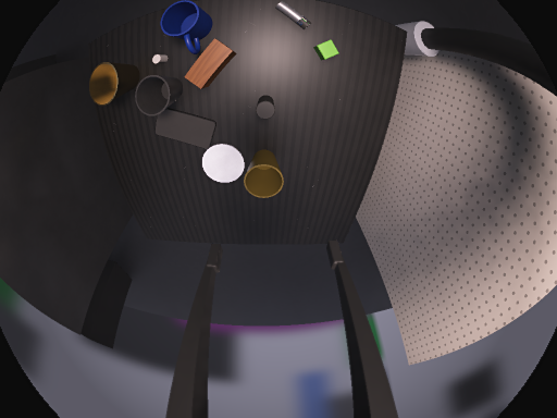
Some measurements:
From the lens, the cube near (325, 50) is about 243 mm away.
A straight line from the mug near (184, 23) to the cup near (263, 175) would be 384 mm long.
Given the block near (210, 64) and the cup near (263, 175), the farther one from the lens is the cup.
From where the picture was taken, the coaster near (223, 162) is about 416 mm away.
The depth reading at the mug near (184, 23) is 197 mm.
